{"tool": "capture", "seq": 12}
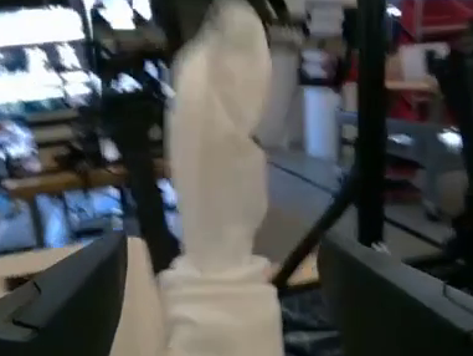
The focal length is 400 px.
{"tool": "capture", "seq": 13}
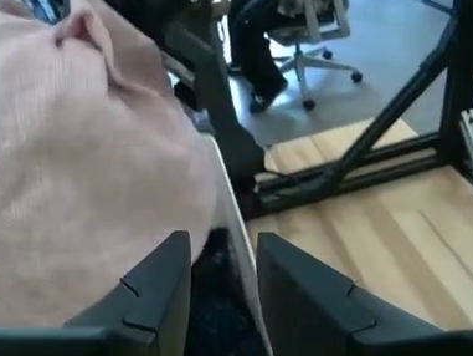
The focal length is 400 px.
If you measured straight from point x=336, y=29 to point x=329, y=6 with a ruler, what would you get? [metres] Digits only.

0.16

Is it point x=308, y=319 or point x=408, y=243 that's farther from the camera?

point x=408, y=243

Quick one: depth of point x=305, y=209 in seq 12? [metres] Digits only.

3.35

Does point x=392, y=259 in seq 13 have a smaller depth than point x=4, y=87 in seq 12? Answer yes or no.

yes

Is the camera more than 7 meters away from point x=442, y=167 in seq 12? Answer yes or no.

no

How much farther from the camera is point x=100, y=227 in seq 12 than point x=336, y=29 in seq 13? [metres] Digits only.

0.50

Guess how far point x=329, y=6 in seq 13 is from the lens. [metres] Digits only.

1.90

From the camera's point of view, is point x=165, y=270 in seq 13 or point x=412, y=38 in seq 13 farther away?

point x=412, y=38 in seq 13

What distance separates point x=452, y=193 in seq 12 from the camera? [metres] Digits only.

3.13

